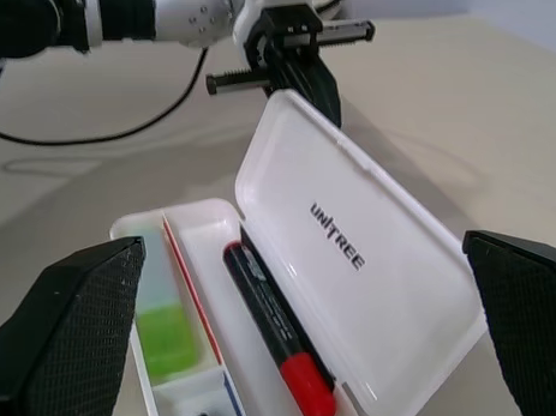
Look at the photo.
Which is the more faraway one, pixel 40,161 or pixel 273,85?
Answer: pixel 40,161
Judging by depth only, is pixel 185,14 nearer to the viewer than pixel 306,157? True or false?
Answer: False
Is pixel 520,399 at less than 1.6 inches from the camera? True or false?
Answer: False
